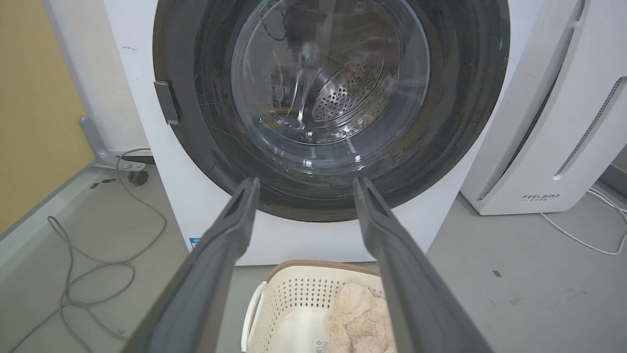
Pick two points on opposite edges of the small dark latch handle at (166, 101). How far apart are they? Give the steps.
Real span ≈ 6.2 cm
Edge pixels: (161, 81), (172, 124)
Apparent span = √((172 - 161)² + (124 - 81)²) = 44 px
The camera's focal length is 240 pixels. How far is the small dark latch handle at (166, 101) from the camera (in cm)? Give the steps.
Distance = focal length · real span / apparent span = 240 · 6.2 / 44 = 33.8 cm
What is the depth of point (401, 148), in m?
0.427
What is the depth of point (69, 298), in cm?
56.2
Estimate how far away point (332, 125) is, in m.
0.460
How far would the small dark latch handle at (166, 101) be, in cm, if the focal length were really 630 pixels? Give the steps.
Distance = focal length · real span / apparent span = 630 · 6.2 / 44 = 88.8 cm
